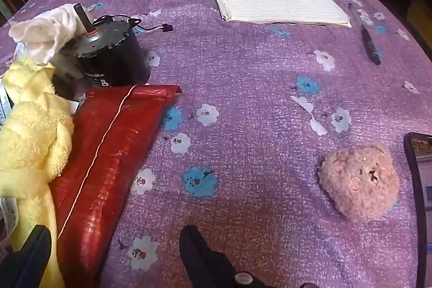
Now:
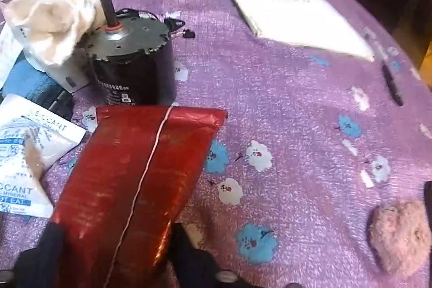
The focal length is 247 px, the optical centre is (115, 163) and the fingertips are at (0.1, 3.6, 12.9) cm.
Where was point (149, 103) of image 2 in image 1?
[121, 84]
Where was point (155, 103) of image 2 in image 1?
[127, 84]
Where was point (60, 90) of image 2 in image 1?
[61, 82]
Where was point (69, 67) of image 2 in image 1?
[66, 65]
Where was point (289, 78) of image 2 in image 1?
[248, 51]
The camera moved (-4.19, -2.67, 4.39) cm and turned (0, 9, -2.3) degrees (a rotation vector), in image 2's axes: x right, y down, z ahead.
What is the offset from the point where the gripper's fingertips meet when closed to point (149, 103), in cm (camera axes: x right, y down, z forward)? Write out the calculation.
Same point in image 1: (121, 84)
Lens distortion: small
Corrected for the turn = (121, 84) rotated by (0, -9, 2.3) degrees = (85, 83)
Disparity in x = 85 - 149 = -64 px
Pixels from centre = 85 - 115 = -30 px
Depth = (focal length * move right - pixels from centre * move ahead) / disparity = (247 * (-4.19) - (-30) * 4.39) / (-64) = (-1034.93 - (-131.7)) / (-64) = -903.23 / (-64) = 14.1 cm
Right of the camera = (x - centre x) * depth / focal length = (149 - 115) * 14.1 / 247 = 1.9 cm
Down from the camera = (y - centre y) * depth / focal length = (103 - 163) * 14.1 / 247 = -3.4 cm
Offset = (right, down, depth) - fingertips = (1.9, -3.4, 14.1) - (0.1, 3.6, 12.9) = (1.8, -7.0, 1.2) cm
Between the fingers? no
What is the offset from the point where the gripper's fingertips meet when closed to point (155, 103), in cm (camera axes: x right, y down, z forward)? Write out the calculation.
Same point in image 1: (127, 84)
Lens distortion: small
Corrected for the turn = (127, 84) rotated by (0, -9, 2.3) degrees = (91, 83)
Disparity in x = 91 - 155 = -64 px
Pixels from centre = 91 - 115 = -24 px
Depth = (focal length * move right - pixels from centre * move ahead) / disparity = (247 * (-4.19) - (-24) * 4.39) / (-64) = (-1034.93 - (-105.36)) / (-64) = -929.57 / (-64) = 14.5 cm
Right of the camera = (x - centre x) * depth / focal length = (155 - 115) * 14.5 / 247 = 2.3 cm
Down from the camera = (y - centre y) * depth / focal length = (103 - 163) * 14.5 / 247 = -3.5 cm
Offset = (right, down, depth) - fingertips = (2.3, -3.5, 14.5) - (0.1, 3.6, 12.9) = (2.2, -7.1, 1.6) cm
Between the fingers? no
